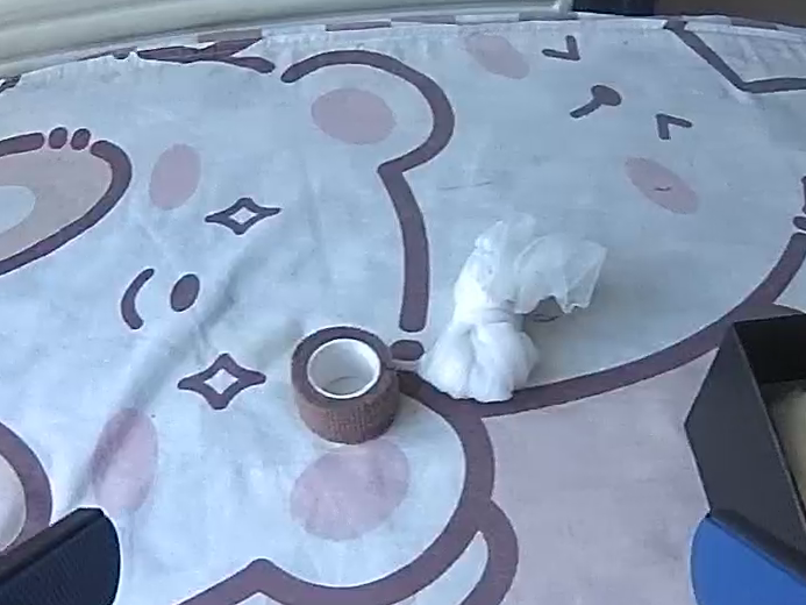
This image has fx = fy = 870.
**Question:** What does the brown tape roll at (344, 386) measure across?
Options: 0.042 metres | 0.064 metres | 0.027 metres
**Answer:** 0.042 metres

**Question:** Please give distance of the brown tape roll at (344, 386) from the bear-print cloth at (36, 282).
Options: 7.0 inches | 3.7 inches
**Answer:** 7.0 inches

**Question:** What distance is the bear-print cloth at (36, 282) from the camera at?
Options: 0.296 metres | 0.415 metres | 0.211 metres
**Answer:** 0.415 metres

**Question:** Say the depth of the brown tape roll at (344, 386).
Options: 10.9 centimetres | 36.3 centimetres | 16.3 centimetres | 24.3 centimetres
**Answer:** 36.3 centimetres

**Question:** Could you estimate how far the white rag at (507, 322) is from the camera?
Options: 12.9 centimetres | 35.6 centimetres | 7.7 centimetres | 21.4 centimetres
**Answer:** 35.6 centimetres

